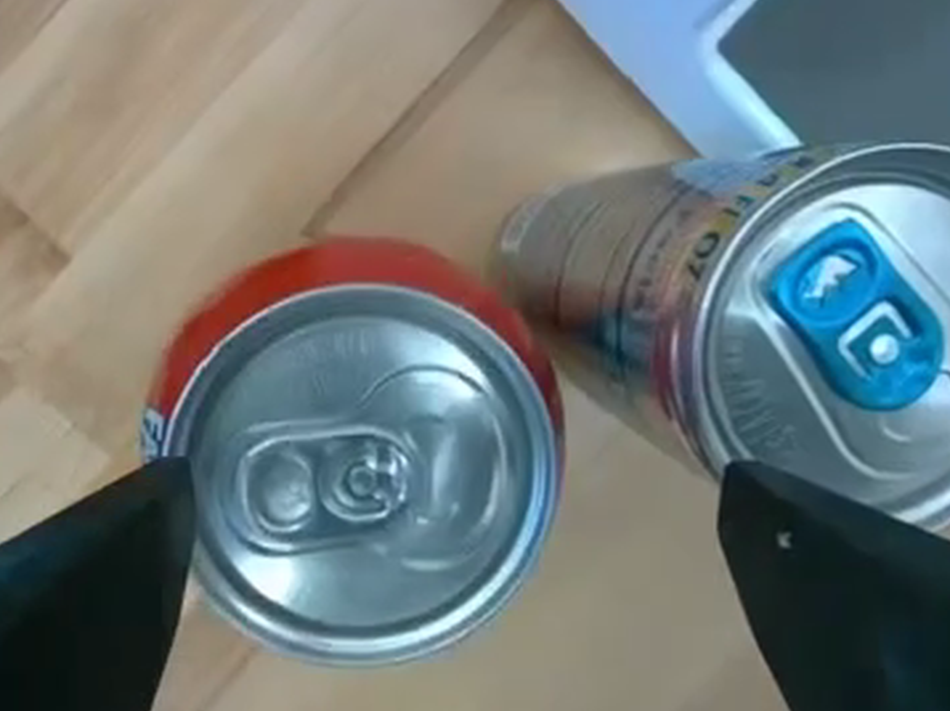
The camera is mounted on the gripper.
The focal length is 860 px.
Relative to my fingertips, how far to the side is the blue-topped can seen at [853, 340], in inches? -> right: 1.8 in
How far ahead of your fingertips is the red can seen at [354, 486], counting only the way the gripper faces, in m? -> roughly 0.005 m
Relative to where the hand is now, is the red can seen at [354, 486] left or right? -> left
